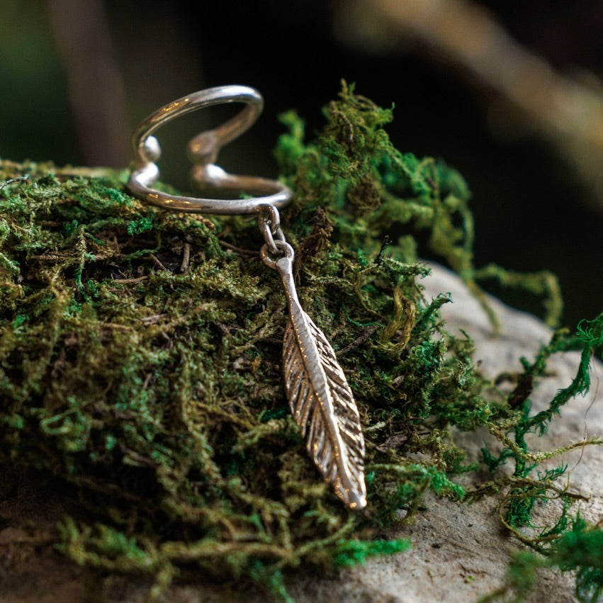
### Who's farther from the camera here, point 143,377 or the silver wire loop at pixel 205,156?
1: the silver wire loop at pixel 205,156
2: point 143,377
1

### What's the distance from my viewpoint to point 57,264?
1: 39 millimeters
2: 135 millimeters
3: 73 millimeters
3

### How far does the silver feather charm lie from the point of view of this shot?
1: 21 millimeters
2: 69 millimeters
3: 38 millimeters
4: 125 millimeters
2

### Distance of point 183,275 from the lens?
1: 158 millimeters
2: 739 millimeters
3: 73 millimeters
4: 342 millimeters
3

